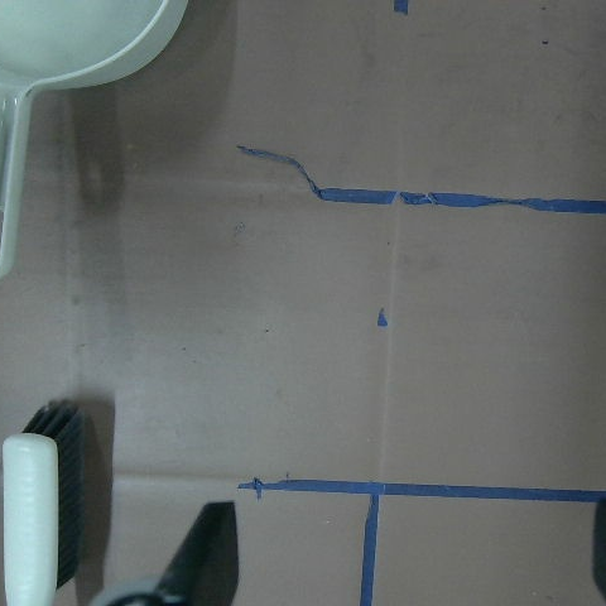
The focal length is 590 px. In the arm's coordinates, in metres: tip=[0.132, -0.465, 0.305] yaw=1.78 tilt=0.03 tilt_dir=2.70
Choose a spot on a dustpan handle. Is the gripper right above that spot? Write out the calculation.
Dustpan handle: at (4, 106)
Where the gripper would land: (378, 341)
Gap right in the image ≈ -0.240 m
Gap up in the image ≈ 0.171 m
Image right, in the arm's axes = (cos(yaw), sin(yaw)) = (cos(1.78), sin(1.78)) = (-0.208, 0.978)
Image up, in the arm's axes = (-sin(yaw), cos(yaw)) = (-0.978, -0.208)
Move = gap right * image right + gap up * image up = -0.240 * (-0.208, 0.978) + 0.171 * (-0.978, -0.208) = (-0.117, -0.270) m
New position = tip + move = (0.132, -0.465) + (-0.117, -0.270) = (0.015, -0.735) m
Length of the move = sqrt((-0.117)^2 + (-0.270)^2) = 0.294 m
Lined up (within 0.02 m)? 0.294 >= 0.02, so no
